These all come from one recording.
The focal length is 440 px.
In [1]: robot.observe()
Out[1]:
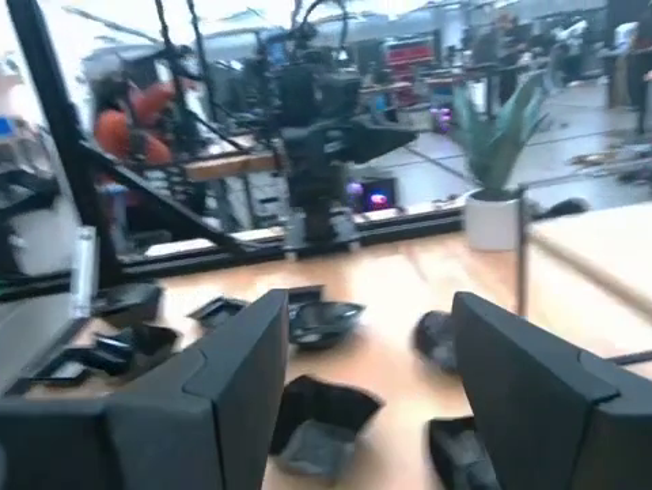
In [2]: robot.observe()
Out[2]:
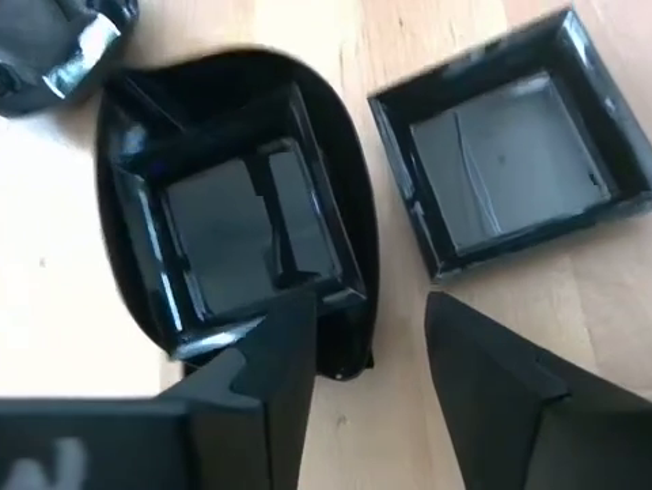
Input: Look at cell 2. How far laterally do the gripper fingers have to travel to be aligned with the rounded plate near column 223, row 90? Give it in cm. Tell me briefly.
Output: 4.0 centimeters left, more or less.
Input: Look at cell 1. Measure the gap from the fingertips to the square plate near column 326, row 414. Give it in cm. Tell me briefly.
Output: 29.0 centimeters in a straight line.
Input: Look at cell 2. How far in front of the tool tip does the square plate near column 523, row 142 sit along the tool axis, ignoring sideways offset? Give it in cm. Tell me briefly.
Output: Around 4.1 centimeters forward.
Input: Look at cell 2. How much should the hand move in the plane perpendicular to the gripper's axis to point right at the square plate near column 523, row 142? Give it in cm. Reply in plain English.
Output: 4.8 centimeters right and 3.8 centimeters up to line up with the square plate near column 523, row 142.
